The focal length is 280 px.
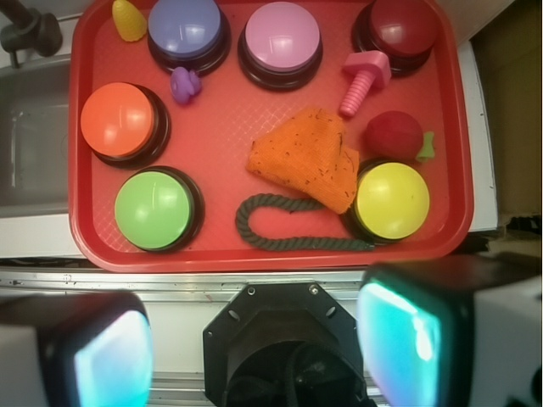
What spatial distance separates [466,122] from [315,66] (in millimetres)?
171

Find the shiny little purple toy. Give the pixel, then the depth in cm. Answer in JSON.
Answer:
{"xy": [184, 84], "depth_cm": 27.3}

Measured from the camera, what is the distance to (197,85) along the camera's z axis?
0.924 ft

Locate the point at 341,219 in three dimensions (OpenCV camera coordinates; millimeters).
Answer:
(86, 12, 287)

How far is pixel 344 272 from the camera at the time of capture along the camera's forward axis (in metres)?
0.285

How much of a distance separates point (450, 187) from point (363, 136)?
109mm

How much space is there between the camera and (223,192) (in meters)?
0.290

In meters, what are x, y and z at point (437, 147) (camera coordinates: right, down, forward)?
(0.194, -0.066, 0.293)

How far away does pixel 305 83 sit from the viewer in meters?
0.288

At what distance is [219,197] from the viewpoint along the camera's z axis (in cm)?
29.0

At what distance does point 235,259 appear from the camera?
0.279 metres

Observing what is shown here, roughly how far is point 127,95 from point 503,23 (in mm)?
414

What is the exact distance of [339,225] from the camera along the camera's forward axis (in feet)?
0.949

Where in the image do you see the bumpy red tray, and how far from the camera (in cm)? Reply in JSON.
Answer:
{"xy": [229, 247], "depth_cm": 28.9}

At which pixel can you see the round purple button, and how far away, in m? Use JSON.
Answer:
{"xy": [186, 28], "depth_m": 0.258}

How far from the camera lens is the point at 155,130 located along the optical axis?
268mm

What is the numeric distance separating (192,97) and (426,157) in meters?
0.251
